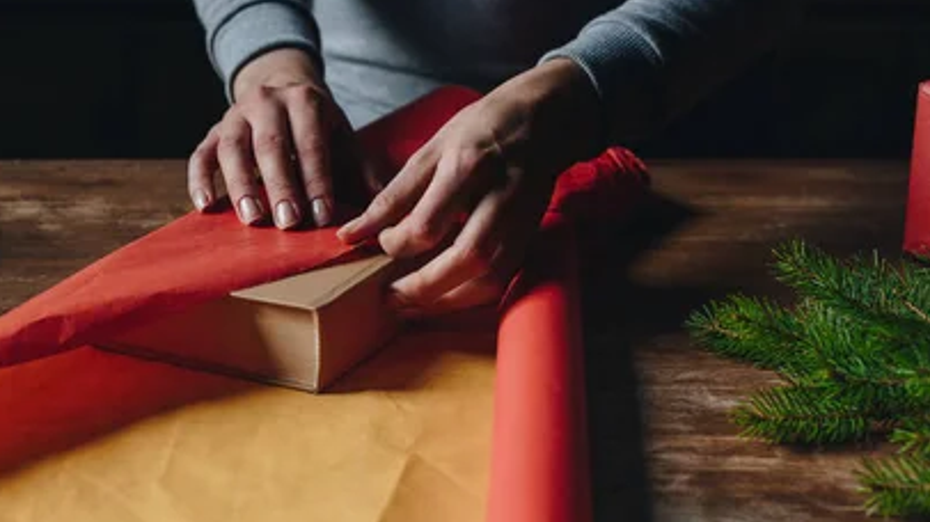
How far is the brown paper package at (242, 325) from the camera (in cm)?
82.3
